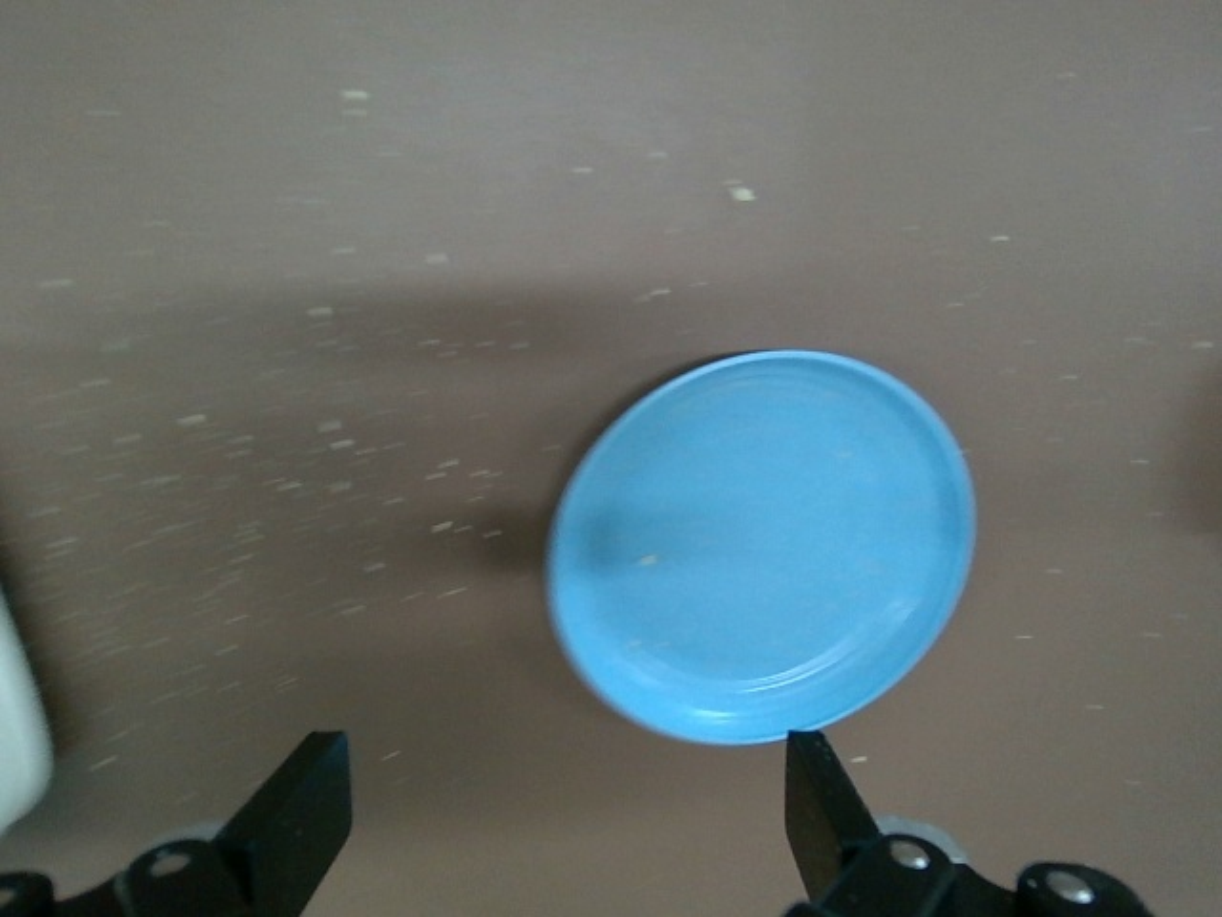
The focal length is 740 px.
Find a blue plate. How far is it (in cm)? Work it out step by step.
Location: (766, 547)
Endpoints: (548, 547), (972, 547)
Size in the image = 972 - 548 = 424 px
Real size ~ 20.2 cm
Distance = focal length * real size / size in the image = 740 * 20.2 / 424 = 35.3 cm
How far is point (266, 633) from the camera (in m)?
0.34
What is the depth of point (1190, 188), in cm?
34.0
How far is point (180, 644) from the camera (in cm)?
33.7
